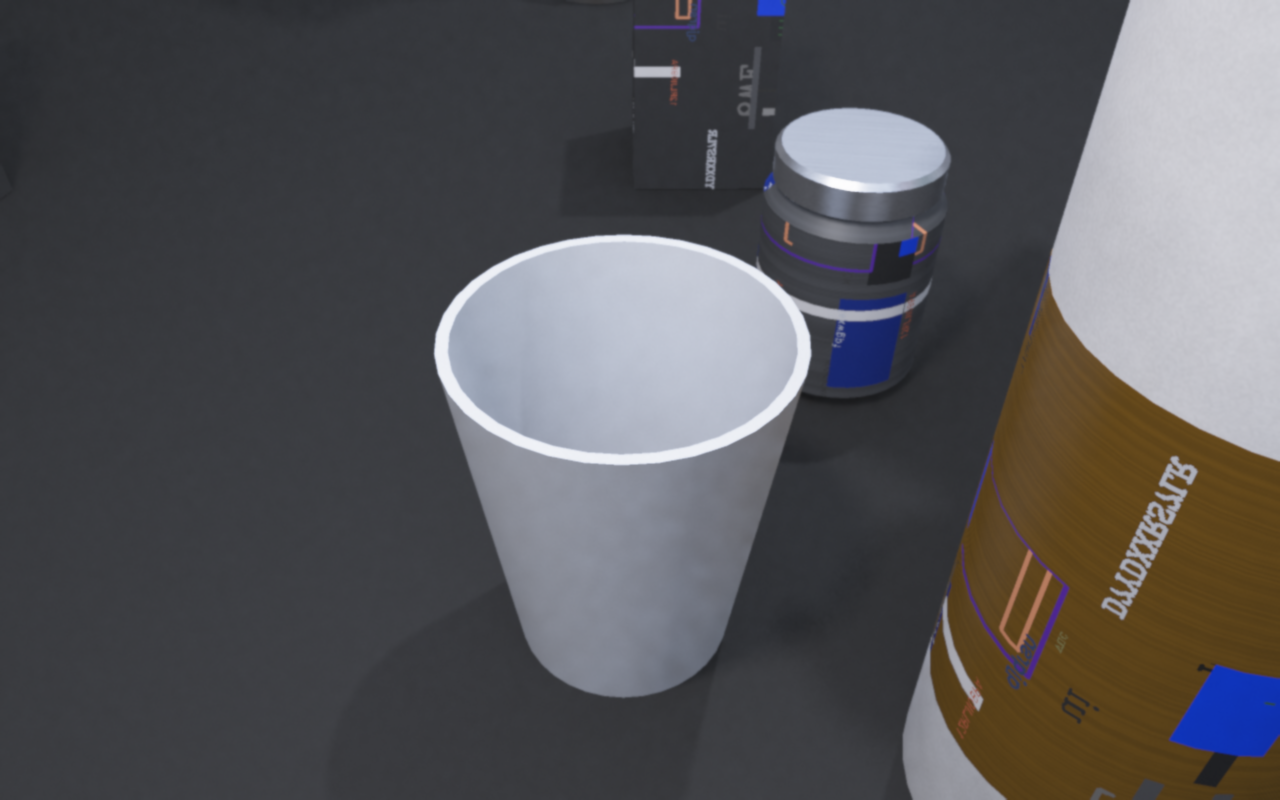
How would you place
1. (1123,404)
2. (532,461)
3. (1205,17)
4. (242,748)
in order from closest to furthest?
(1205,17) < (1123,404) < (532,461) < (242,748)

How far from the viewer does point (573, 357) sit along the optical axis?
303 mm

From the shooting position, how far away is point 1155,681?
189mm

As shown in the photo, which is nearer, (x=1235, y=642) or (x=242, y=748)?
(x=1235, y=642)

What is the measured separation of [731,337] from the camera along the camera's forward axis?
0.288 metres

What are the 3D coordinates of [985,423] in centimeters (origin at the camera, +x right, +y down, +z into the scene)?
(13.0, 0.9, 39.1)

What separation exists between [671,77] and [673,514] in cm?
30.5

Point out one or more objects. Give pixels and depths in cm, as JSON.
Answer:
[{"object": "jar", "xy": [855, 241], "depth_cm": 34.8}]

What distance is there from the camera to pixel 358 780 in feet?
0.918

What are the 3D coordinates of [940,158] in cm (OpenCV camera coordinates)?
(10.2, -8.2, 35.2)

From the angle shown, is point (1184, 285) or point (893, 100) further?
point (893, 100)

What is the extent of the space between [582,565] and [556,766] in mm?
69

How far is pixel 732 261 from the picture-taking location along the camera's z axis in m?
0.279

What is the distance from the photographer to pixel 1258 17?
130 mm

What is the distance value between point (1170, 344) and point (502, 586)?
0.224 m

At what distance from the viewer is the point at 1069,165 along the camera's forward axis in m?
0.546

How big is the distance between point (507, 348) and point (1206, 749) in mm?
187

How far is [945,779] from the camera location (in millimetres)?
255
